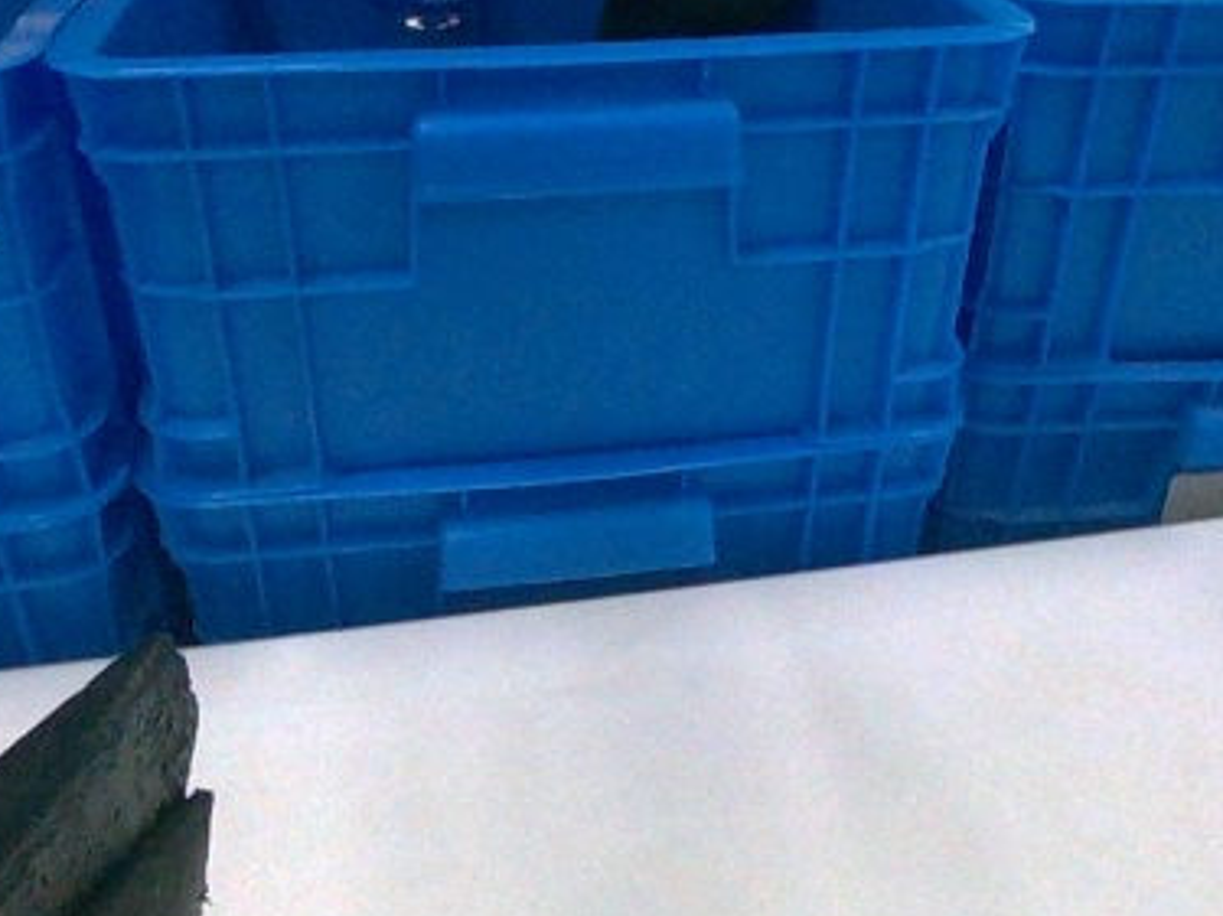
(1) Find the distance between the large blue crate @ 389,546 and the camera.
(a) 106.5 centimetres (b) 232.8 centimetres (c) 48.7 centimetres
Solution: (c) 48.7 centimetres
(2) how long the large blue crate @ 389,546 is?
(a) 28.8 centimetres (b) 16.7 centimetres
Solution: (a) 28.8 centimetres
